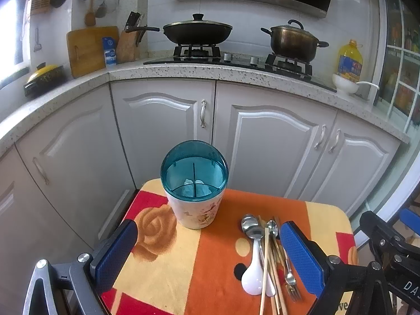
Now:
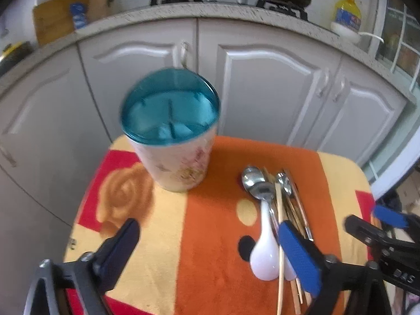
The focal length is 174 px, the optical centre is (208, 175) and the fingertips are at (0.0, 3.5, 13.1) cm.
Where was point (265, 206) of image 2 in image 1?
[256, 244]
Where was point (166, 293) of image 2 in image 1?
[180, 298]
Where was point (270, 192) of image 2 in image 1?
[261, 234]
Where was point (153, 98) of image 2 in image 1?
[182, 161]
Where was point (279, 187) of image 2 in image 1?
[267, 231]
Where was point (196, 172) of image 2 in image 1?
[209, 217]
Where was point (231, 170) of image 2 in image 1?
[234, 216]
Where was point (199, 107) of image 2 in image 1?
[214, 172]
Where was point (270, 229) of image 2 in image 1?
[258, 260]
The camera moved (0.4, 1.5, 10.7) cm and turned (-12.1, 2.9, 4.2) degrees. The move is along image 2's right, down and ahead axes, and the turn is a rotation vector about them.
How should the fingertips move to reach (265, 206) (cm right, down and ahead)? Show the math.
Match in image 1: (256, 244)
Lens distortion: too large to triangulate
Estimated depth ≈ 24.4 cm
Right of the camera ≈ 8.4 cm
Down from the camera ≈ 4.5 cm
From the fingertips = (right, down, depth) − fingertips = (8.4, 4.5, 24.4) − (0.0, 3.5, 13.1) = (8.4, 1.0, 11.3) cm
Would closing now pinch that exact spot? no
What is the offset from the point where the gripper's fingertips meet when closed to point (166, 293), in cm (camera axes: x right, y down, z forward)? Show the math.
Match in image 1: (180, 298)
Lens distortion: too large to triangulate
Estimated depth ≈ 17.6 cm
Right of the camera ≈ -5.3 cm
Down from the camera ≈ 14.7 cm
From the fingertips = (right, down, depth) − fingertips = (-5.3, 14.7, 17.6) − (0.0, 3.5, 13.1) = (-5.3, 11.2, 4.5) cm
Would closing now pinch that exact spot? no
